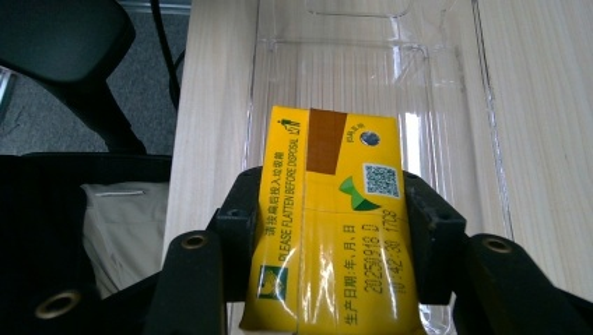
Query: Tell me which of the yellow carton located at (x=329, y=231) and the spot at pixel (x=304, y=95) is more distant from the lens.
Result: The spot at pixel (x=304, y=95) is the farther one.
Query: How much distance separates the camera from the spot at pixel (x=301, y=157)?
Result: 0.088 m, roughly.
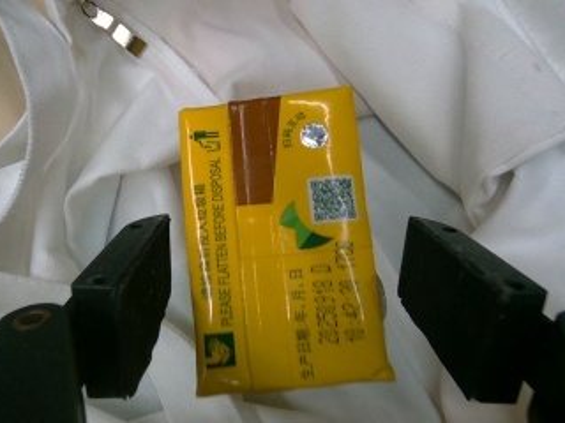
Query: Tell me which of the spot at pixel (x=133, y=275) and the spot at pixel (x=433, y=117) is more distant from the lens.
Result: The spot at pixel (x=433, y=117) is the farther one.
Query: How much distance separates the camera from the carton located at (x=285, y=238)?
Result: 0.081 m, roughly.
